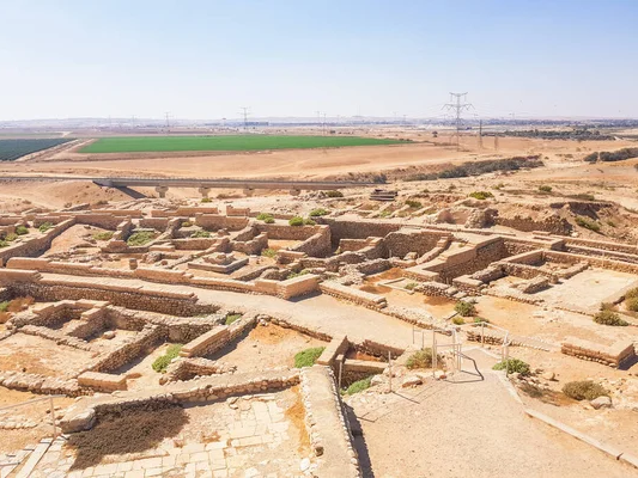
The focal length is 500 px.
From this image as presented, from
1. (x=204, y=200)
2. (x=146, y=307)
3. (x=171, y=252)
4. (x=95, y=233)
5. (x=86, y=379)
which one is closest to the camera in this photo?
(x=86, y=379)

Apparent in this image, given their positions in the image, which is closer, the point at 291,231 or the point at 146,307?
the point at 146,307

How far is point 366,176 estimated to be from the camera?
64349mm

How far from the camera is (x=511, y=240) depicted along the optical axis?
923 inches

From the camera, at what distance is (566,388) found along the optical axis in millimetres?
10017

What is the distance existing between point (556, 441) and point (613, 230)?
24.1m

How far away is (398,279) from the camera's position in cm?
2003

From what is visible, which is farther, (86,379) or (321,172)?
(321,172)

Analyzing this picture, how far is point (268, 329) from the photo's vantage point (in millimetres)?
15409

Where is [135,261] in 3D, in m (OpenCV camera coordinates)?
(-8.26, 1.00, 22.80)

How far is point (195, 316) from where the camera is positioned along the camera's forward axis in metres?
17.3

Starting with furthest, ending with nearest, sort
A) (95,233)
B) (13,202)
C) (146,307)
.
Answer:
1. (13,202)
2. (95,233)
3. (146,307)

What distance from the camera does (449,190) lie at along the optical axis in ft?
130

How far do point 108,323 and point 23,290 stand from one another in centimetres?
529

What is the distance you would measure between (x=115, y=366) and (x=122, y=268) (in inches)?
394

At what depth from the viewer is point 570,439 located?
27.2ft

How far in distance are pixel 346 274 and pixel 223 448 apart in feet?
42.1

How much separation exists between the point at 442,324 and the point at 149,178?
176ft

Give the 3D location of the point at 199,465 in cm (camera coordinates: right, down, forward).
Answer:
(-181, 342, 762)

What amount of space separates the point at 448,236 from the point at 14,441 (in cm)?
1938

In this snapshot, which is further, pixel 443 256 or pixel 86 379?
pixel 443 256

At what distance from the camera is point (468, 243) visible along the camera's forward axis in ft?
75.3

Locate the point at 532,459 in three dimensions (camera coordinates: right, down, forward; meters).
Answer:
(3.33, 3.45, 7.80)
